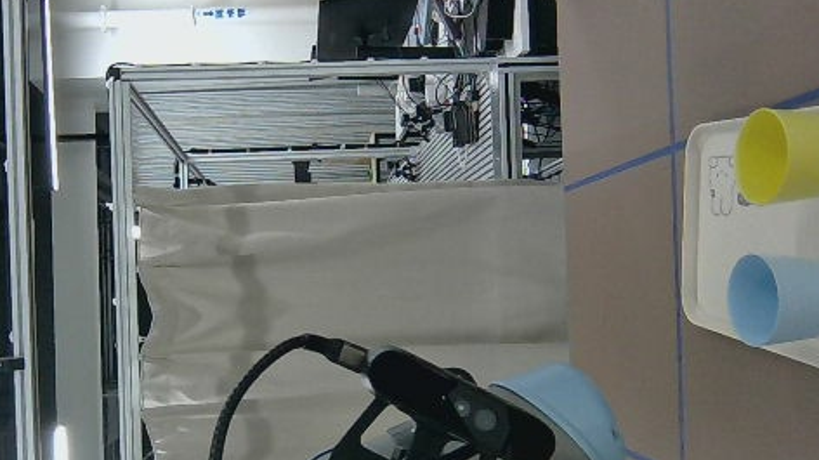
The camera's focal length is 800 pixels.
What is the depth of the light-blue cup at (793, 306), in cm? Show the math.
Actual size ≈ 6.4 cm
Opposite edges: (793, 257), (793, 339)
Apparent size = 339 - 257 = 82 px
Distance from the camera = focal length * actual size / apparent size = 800 * 6.4 / 82 = 62.4 cm
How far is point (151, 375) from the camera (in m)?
1.905
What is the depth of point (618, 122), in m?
1.123
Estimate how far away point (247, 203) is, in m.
1.927
